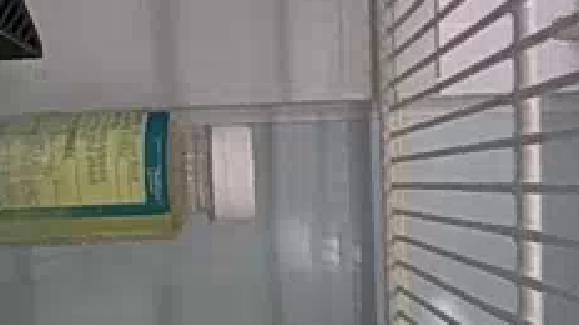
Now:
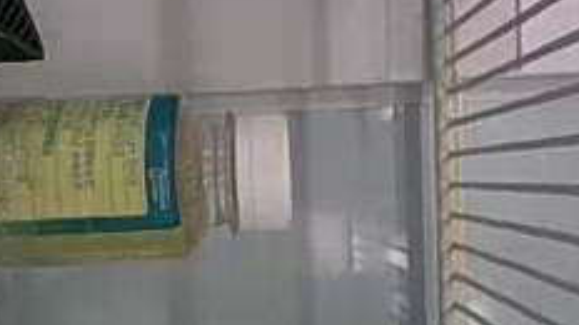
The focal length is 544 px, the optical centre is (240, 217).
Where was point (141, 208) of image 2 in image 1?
[140, 198]
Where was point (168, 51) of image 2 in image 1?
[155, 70]
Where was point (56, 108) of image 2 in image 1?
[73, 121]
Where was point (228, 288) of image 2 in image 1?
[206, 276]
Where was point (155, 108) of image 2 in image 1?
[151, 121]
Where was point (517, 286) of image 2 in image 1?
[452, 272]
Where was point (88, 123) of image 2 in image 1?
[100, 133]
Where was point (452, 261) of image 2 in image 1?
[395, 250]
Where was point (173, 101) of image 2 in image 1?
[165, 115]
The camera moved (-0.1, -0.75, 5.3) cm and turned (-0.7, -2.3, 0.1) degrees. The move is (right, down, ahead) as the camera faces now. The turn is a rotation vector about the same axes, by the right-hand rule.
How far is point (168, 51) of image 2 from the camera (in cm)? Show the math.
In image 1: (155, 70)
Lens distortion: small
Without the rotation = (155, 70) rotated by (0.7, 2.3, -0.1) degrees = (177, 64)
Parallax in y = 64 - 51 = 13 px
Pixels from centre = 64 - 217 = -153 px
Depth = (focal length × move down - pixels from centre × move ahead) / parallax = (544 × (-0.75) - (-153) × 5.3) / 13 = (-408 - (-810.9)) / 13 = 402.9 / 13 = 31.0 cm
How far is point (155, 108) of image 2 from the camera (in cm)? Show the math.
In image 1: (151, 121)
Lens distortion: small
Without the rotation = (151, 121) rotated by (0.7, 2.3, -0.1) degrees = (173, 115)
Parallax in x = 173 - 155 = 18 px
Pixels from centre = 173 - 240 = -67 px
Depth = (focal length × move right - pixels from centre × move ahead) / parallax = (544 × (-0.1) - (-67) × 5.3) / 18 = (-54.4 - (-355.1)) / 18 = 300.7 / 18 = 16.7 cm
